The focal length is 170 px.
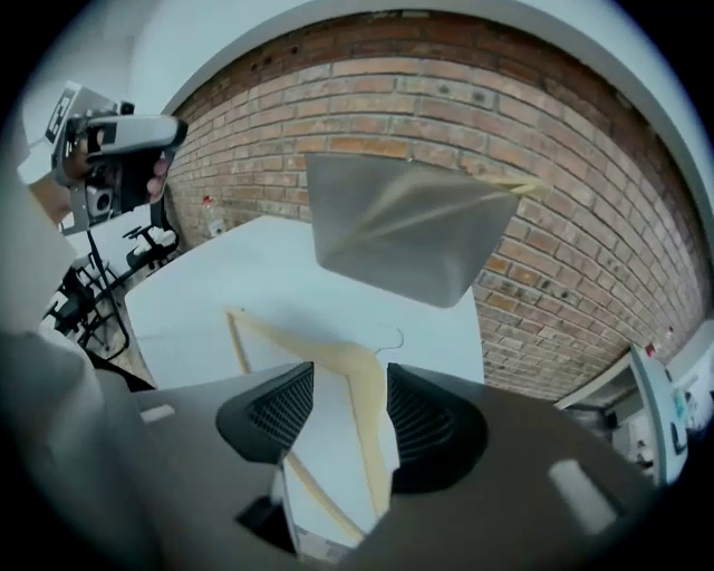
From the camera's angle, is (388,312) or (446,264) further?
(388,312)

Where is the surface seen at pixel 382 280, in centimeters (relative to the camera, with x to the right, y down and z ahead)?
(5.6, -0.4, 33.4)

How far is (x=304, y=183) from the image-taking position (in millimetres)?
523

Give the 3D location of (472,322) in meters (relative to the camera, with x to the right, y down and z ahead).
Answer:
(0.234, 0.080, 0.287)

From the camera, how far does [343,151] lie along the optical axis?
1.374 feet

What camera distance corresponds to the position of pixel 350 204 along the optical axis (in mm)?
264

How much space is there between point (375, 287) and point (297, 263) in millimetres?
199

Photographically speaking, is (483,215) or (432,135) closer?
(483,215)

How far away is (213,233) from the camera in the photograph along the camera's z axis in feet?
2.28

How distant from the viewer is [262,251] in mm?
438

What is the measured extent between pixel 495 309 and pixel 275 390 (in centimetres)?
68.7

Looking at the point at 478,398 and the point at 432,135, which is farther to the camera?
the point at 432,135

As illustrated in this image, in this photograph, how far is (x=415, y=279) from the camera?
0.982 feet

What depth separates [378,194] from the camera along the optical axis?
0.23 metres

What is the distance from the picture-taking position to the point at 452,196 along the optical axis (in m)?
0.20

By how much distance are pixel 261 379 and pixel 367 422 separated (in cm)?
16.5

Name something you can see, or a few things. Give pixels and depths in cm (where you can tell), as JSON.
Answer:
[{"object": "brick wall", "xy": [470, 100]}, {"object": "container", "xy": [401, 229], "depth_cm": 25.6}]

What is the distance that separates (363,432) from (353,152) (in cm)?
60.3
